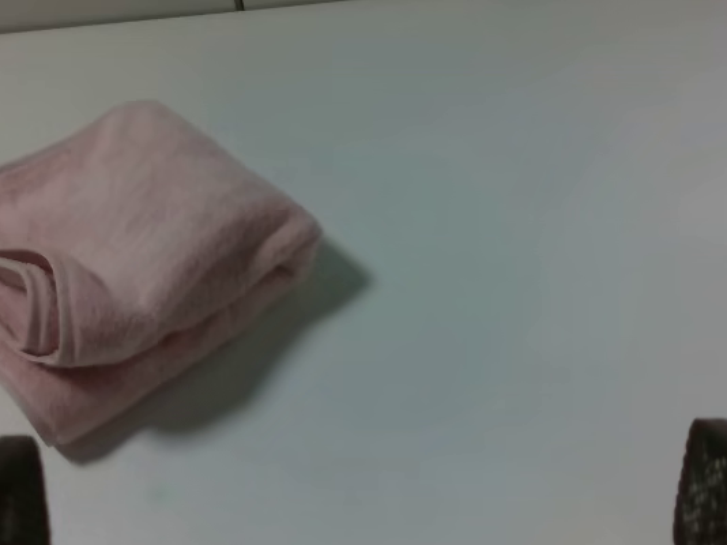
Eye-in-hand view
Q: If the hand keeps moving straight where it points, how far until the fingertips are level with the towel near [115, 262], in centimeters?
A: about 30.2 cm
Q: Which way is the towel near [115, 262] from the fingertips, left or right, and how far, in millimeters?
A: left: 116 mm
